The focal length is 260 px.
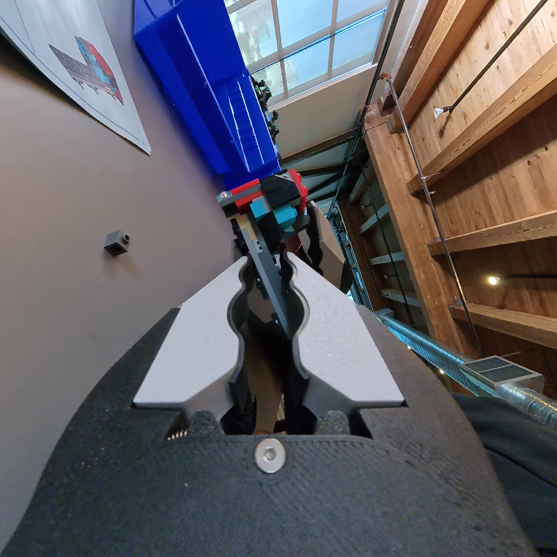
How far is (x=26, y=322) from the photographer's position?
84 millimetres

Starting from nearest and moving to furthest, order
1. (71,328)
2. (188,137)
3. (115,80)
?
(71,328) → (115,80) → (188,137)

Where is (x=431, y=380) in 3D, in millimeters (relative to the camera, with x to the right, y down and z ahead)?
(41, 28, 70)

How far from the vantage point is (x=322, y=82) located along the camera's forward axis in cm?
404.7

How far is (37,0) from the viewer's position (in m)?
0.137

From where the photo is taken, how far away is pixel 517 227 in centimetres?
288.7

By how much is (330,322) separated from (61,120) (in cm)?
16.6

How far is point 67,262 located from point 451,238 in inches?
196.91

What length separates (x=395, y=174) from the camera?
4.955 m

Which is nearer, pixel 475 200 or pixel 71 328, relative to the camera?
pixel 71 328

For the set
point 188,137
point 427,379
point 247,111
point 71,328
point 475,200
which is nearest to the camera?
point 427,379

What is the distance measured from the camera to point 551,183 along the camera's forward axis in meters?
2.702

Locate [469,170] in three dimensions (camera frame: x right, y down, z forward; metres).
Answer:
(2.660, -1.503, 3.725)

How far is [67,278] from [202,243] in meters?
0.164

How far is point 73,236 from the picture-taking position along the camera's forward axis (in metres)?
0.113

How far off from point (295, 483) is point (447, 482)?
3.0 centimetres

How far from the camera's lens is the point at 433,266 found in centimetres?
490.1

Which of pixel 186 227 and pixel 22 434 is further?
pixel 186 227

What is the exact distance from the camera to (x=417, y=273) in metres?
4.928

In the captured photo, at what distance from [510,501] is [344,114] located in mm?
5796

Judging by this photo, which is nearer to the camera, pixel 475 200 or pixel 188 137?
pixel 188 137

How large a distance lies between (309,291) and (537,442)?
33.7 cm

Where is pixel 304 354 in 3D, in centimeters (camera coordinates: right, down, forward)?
(0.8, 2.3, 7.6)
